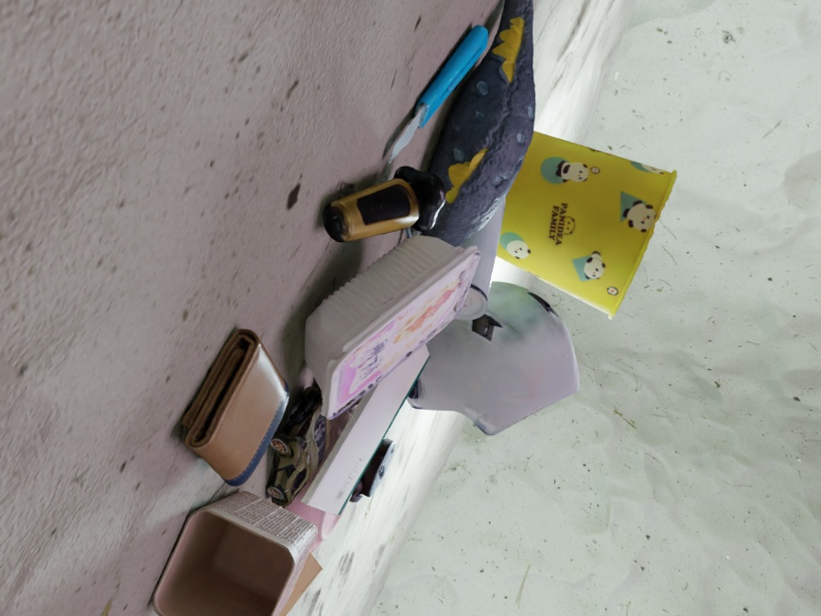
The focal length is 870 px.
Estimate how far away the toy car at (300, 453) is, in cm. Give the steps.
Opposite edges: (321, 397), (265, 495)
Actual size across the line of sight ≈ 10.8 cm
Size in pixels = √((321 - 265)² + (495 - 397)²) = 113 px
Depth = focal length · actual size / size in pixels = 870 · 10.8 / 113 = 83.2 cm
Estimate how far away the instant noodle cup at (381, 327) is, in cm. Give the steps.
Opposite edges: (315, 380), (475, 248)
Actual size across the line of sight ≈ 18.2 cm
Size in pixels = √((475 - 315)² + (380 - 248)²) = 207 px
Depth = focal length · actual size / size in pixels = 870 · 18.2 / 207 = 76.5 cm
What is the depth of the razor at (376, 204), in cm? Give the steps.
Opposite edges: (322, 211), (445, 195)
Actual size across the line of sight ≈ 10.2 cm
Size in pixels = √((445 - 322)² + (211 - 195)²) = 124 px
Depth = focal length · actual size / size in pixels = 870 · 10.2 / 124 = 71.6 cm
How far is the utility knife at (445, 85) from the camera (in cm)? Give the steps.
Opposite edges: (486, 28), (387, 160)
Actual size across the line of sight ≈ 15.3 cm
Size in pixels = √((486 - 387)² + (160 - 28)²) = 165 px
Depth = focal length · actual size / size in pixels = 870 · 15.3 / 165 = 80.7 cm
